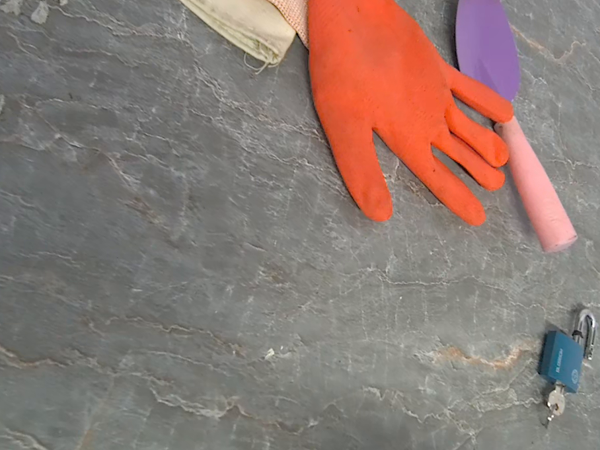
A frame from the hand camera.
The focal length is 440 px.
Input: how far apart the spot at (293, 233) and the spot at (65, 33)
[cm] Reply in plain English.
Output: They're about 14.0 cm apart.
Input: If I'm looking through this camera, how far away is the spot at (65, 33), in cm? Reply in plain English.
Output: Depth: 22.6 cm.
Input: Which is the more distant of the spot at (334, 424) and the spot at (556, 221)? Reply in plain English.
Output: I'd go with the spot at (556, 221).
